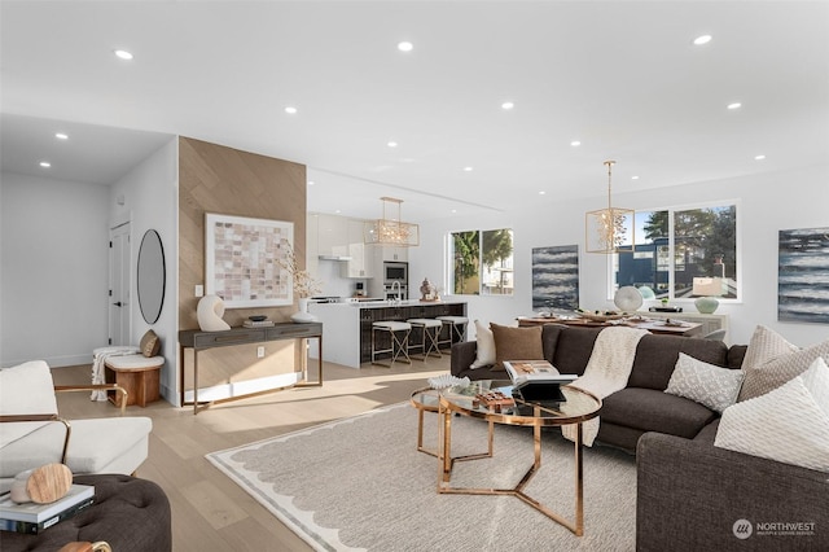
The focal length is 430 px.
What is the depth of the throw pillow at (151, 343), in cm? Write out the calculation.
Endpoints: (150, 329), (150, 357)
Actual span ≈ 30.7 cm
Apparent span = 357 - 329 = 28 px
Depth = focal length · actual span / apparent span = 430 · 30.7 / 28 = 471.5 cm
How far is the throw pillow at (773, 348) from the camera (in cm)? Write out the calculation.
Endpoints: (742, 369), (797, 346)
Actual span ≈ 38.3 cm
Apparent span = √((797 - 742)² + (369 - 346)²) = 60 px
Depth = focal length · actual span / apparent span = 430 · 38.3 / 60 = 274.5 cm
